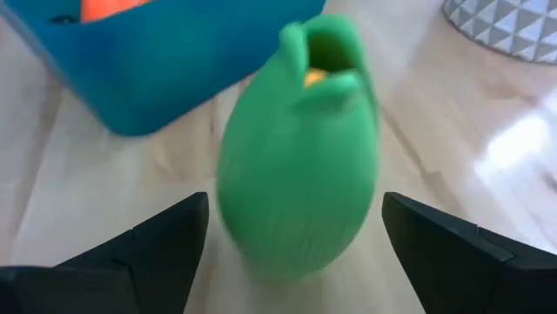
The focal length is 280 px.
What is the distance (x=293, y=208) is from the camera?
0.236ft

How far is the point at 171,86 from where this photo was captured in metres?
0.138

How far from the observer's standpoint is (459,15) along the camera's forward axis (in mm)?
239

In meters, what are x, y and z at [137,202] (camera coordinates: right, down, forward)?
(-0.063, 0.021, 0.127)

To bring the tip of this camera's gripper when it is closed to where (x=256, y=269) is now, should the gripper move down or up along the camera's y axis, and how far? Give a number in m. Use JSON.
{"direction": "down", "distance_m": 0.027}

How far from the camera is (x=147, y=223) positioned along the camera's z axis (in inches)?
2.96

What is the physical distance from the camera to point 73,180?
13.1cm

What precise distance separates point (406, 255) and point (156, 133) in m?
0.131

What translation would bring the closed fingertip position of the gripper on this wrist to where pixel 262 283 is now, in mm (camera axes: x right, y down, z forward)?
(-16, 32, 1)

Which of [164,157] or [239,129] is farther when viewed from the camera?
[164,157]

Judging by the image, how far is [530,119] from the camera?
7.15 inches

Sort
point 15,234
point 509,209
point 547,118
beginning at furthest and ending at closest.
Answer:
point 547,118 → point 509,209 → point 15,234

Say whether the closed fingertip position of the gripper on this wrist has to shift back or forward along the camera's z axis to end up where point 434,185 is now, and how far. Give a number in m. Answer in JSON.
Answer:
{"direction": "forward", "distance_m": 0.036}

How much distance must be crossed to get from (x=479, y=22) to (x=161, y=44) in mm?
246

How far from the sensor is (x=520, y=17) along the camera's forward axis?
20.6 cm

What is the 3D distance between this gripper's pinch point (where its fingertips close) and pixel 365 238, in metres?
0.038

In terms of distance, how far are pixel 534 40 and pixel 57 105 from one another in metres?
0.327

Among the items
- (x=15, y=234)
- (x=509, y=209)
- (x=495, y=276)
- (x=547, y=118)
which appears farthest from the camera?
(x=547, y=118)

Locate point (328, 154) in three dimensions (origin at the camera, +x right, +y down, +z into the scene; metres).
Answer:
(0.011, 0.000, 0.062)

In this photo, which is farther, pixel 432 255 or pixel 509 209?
pixel 509 209

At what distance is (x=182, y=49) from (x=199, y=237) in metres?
0.086

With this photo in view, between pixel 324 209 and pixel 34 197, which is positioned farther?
pixel 34 197

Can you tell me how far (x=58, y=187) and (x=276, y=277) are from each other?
0.106m

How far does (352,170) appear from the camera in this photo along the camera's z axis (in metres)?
0.066

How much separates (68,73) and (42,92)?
2.97 inches

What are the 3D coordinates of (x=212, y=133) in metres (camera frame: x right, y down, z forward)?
(-0.035, -0.012, 0.154)

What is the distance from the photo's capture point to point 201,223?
0.094 meters
